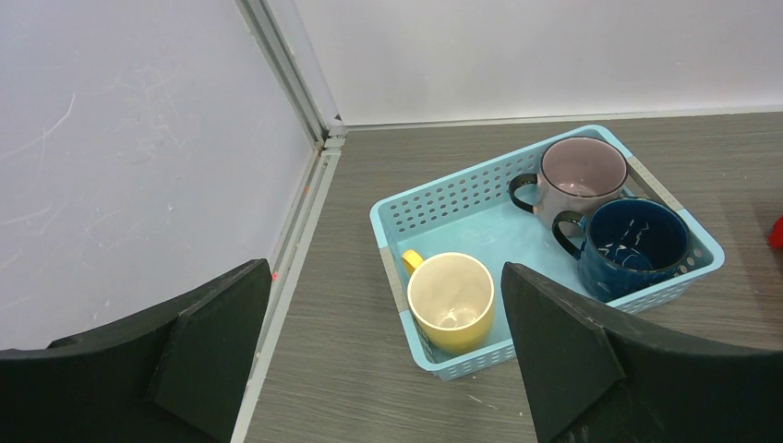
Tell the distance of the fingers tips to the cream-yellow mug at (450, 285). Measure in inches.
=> Close to 11.0 inches.
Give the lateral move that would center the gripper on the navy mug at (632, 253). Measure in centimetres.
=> From here, 27.1 centimetres to the right.
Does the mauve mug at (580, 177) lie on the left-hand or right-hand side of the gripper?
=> My answer: right.
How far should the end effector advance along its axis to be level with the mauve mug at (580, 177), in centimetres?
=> That'd be 24.5 centimetres.
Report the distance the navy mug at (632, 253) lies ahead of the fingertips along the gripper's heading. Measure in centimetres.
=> 17.4 centimetres or so.
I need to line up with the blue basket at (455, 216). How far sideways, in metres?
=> Close to 0.089 metres to the right.
